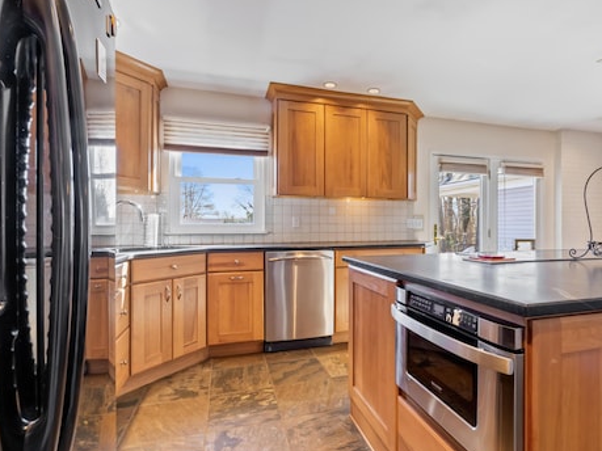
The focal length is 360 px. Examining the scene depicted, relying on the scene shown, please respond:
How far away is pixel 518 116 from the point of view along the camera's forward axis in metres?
3.97

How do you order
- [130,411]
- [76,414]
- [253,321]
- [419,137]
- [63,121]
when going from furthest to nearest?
1. [419,137]
2. [253,321]
3. [130,411]
4. [76,414]
5. [63,121]

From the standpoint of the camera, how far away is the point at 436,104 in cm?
373

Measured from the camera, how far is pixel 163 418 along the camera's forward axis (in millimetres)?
2117

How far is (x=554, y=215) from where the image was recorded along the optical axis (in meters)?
4.47

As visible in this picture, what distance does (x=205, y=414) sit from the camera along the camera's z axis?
214cm

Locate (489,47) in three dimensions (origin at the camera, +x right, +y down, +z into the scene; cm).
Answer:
(140, -131, 249)

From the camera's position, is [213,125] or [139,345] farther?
[213,125]

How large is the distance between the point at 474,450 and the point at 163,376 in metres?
2.34

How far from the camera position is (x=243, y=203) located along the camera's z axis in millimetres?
3728

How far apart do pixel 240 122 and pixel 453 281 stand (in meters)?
2.96

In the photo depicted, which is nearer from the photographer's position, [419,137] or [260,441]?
[260,441]

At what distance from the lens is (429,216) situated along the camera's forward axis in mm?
4161

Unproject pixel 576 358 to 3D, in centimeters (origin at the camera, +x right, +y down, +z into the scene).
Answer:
(68, 33, 81)

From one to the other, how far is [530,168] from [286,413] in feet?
14.2

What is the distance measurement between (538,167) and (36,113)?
5326 mm

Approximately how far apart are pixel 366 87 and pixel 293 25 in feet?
3.83

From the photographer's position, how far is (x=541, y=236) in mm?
4456

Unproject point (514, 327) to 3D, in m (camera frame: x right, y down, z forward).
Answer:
(0.52, 0.25, 0.81)

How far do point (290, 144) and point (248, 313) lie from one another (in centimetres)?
157

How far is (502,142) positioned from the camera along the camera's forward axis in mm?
4386

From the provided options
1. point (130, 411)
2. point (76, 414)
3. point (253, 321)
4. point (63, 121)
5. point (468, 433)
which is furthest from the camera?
point (253, 321)

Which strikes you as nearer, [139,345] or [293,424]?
[293,424]
